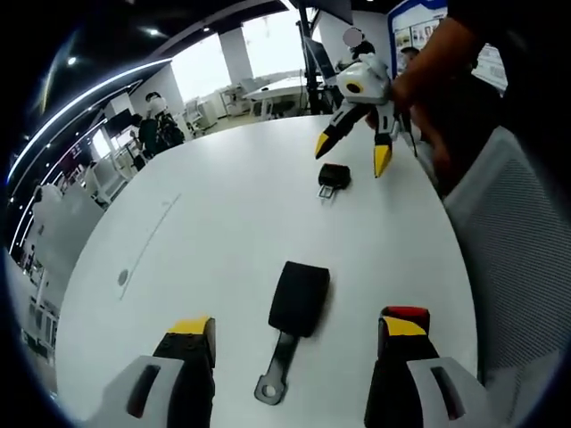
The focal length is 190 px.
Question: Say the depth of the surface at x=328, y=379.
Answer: 0.141 meters

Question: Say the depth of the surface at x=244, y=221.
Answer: 0.302 meters

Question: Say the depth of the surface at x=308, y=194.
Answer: 0.317 meters

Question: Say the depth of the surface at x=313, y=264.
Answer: 0.232 meters

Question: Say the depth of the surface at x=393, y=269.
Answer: 0.205 meters

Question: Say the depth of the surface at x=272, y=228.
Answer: 0.281 meters

